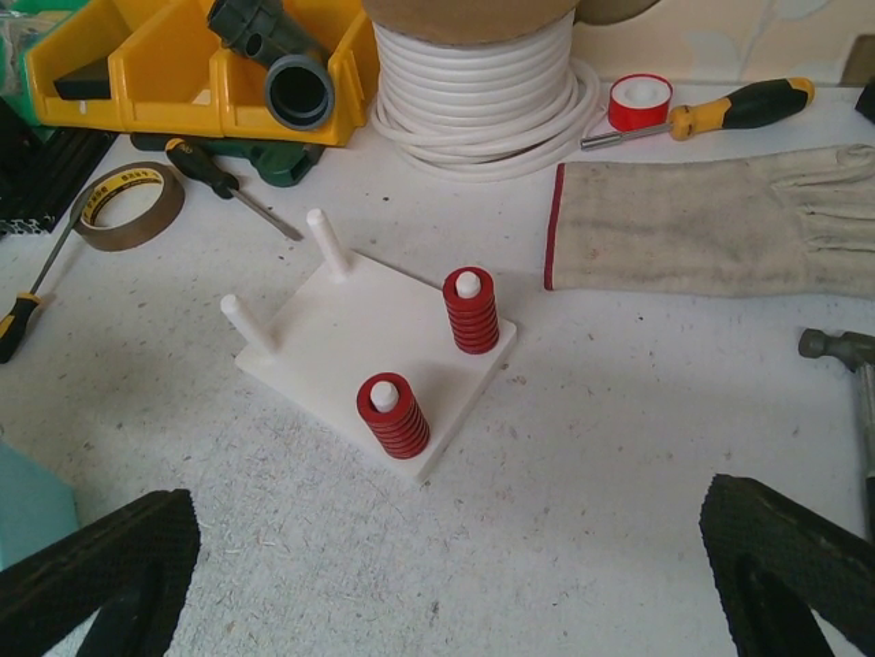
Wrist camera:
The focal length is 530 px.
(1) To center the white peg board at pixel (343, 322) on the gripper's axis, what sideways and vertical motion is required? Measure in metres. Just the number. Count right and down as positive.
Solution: -0.068, 0.092
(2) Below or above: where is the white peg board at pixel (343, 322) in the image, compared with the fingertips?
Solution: above
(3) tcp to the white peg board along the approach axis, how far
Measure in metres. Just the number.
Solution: 0.261
